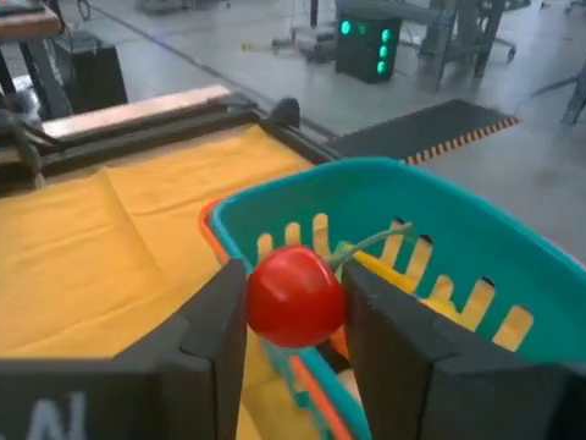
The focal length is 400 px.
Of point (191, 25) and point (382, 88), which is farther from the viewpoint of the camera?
point (191, 25)

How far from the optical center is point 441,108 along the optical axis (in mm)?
2891

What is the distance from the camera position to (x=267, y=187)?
0.976ft

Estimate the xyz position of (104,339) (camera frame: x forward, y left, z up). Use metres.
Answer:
(0.286, 0.141, -0.089)

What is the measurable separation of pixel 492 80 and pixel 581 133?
977 mm

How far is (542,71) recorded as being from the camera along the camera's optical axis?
3.58m

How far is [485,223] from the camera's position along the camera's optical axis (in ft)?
0.86

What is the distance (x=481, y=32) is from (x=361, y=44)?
1.18m

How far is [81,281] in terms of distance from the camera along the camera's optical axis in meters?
0.33

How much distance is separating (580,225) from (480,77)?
200.0cm

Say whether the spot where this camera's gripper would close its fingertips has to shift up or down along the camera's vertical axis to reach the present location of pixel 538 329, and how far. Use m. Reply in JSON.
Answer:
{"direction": "down", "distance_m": 0.047}

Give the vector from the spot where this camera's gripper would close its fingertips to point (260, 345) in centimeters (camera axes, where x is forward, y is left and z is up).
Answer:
(17.6, 2.5, -7.2)

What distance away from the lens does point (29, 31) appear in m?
1.31

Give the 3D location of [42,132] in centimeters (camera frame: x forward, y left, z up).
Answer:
(49.2, 33.0, 11.5)

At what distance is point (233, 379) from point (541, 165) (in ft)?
8.77

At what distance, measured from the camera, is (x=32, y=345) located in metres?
0.28

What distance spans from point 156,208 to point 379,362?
0.38m

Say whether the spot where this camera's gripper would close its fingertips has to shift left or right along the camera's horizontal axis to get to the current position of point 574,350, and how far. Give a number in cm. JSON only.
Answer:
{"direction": "right", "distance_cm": 14.7}

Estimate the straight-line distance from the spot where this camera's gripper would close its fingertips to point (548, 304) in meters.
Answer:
0.20

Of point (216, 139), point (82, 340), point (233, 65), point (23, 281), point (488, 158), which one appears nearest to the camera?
point (82, 340)

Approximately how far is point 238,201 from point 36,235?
24.1 centimetres

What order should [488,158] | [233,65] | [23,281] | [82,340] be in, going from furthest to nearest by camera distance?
[233,65], [488,158], [23,281], [82,340]

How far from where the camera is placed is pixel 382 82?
3.31 metres

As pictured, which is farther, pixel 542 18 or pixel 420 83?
pixel 542 18

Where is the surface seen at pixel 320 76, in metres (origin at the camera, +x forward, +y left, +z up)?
(3.404, -0.226, 1.223)

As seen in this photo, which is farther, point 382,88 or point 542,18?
point 542,18

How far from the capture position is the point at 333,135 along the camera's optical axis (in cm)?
249.3
